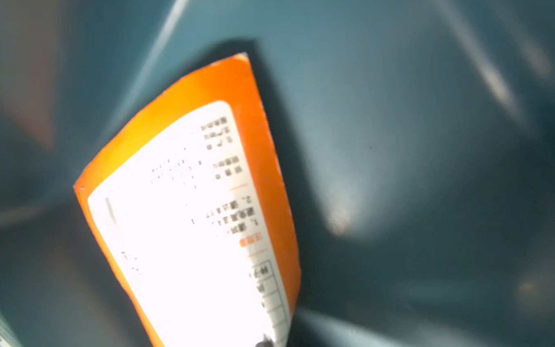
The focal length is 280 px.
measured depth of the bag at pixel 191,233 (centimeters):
9
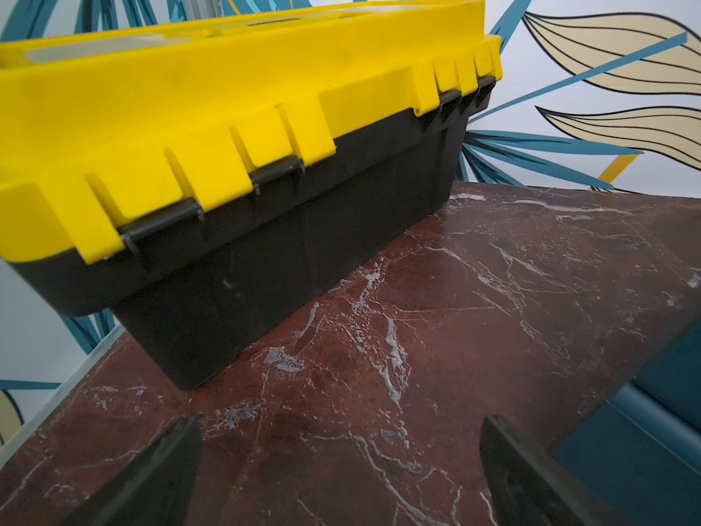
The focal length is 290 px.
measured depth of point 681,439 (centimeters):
11
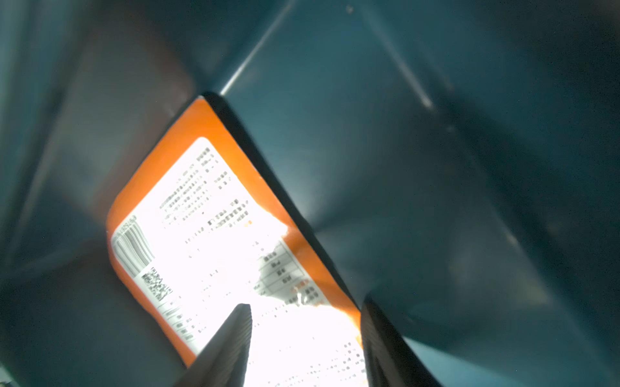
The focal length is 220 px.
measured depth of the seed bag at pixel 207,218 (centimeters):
10
